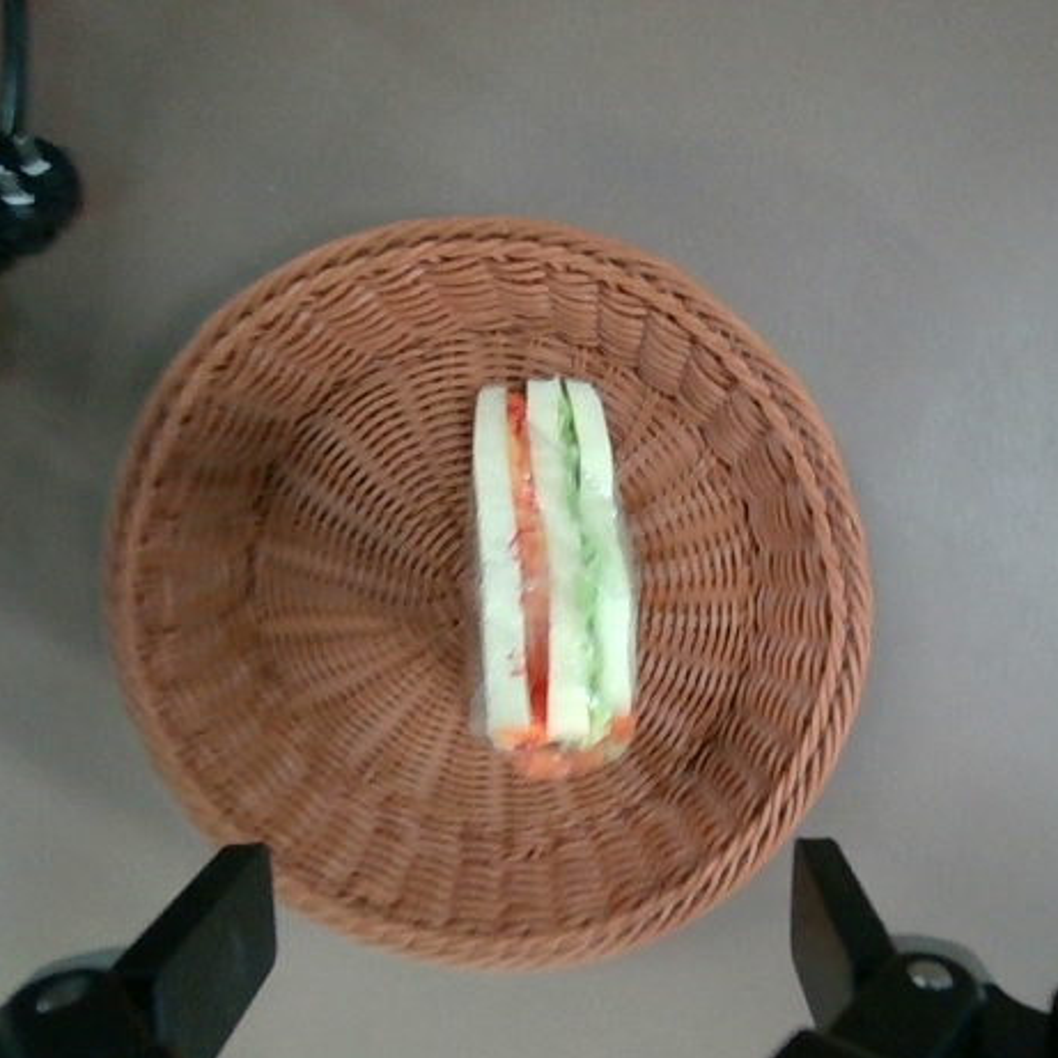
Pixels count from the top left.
- From the camera's view, does the sandwich sit to the right or to the left of the basket @ (253, 687)?
= right
- With the gripper fingers opening to 41cm, is the basket @ (253, 687) narrow enough to fit between them?
= yes
